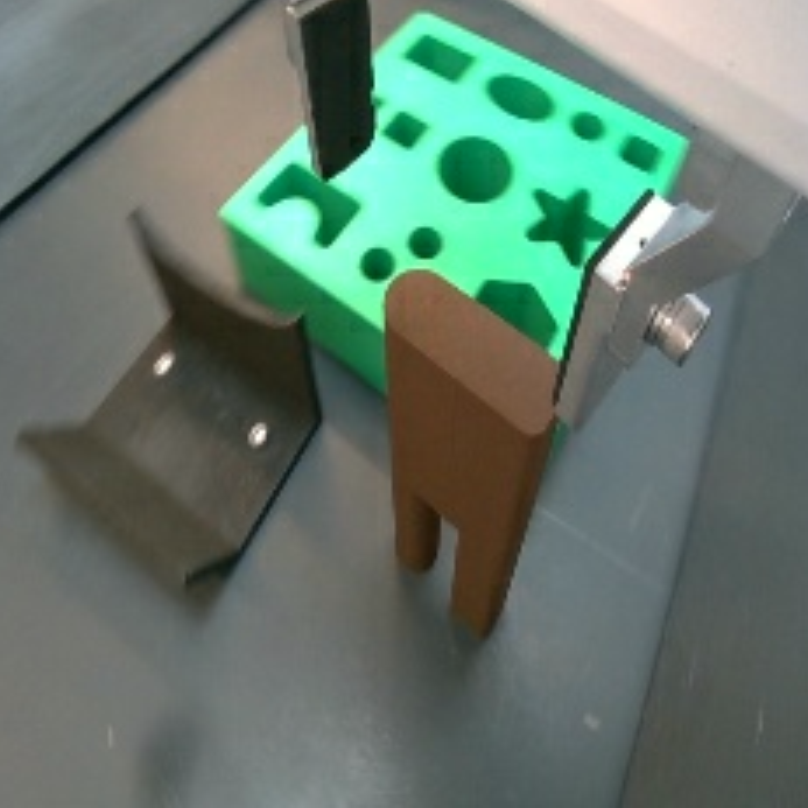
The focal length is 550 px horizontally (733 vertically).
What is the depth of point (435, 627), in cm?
28.1
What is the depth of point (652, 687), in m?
0.260
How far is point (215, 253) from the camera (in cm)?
39.8
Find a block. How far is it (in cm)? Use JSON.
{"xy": [491, 173], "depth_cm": 39.4}
